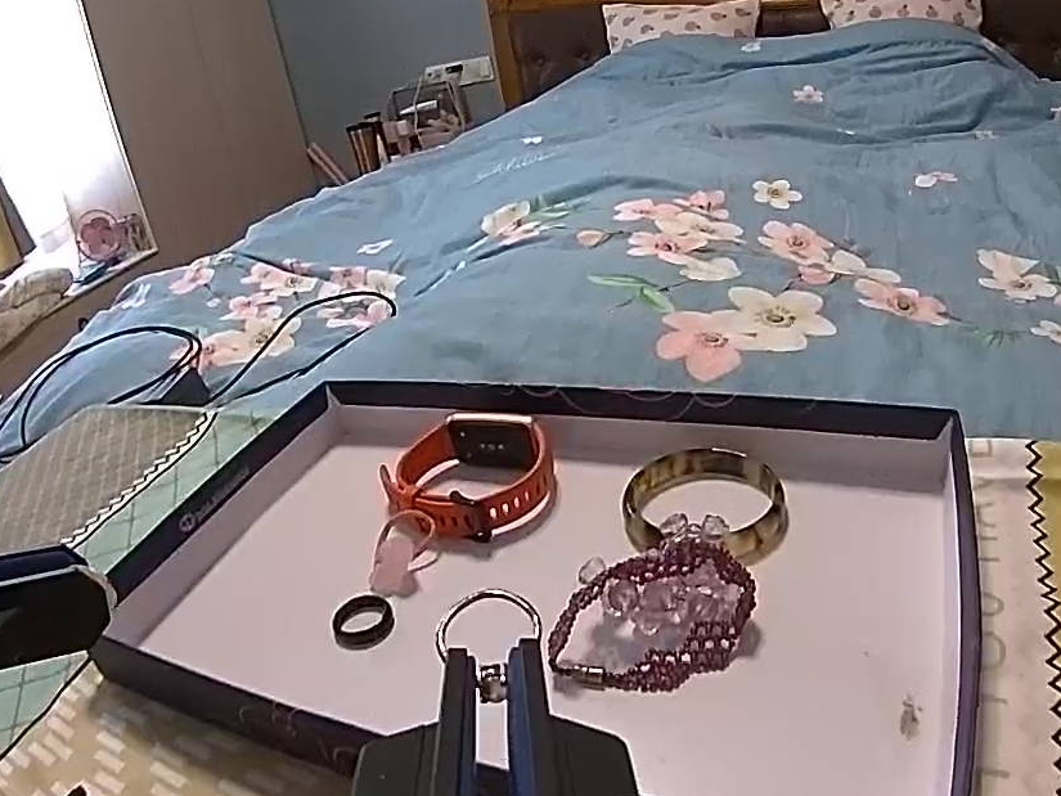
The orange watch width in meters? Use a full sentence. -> The breadth of the orange watch is about 0.065m.
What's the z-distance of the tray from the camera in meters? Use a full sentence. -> The distance between the lens and the tray is 0.198m.
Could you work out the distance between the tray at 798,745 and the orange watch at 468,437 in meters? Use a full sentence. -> distance from the tray at 798,745 to the orange watch at 468,437 is roughly 0.195m
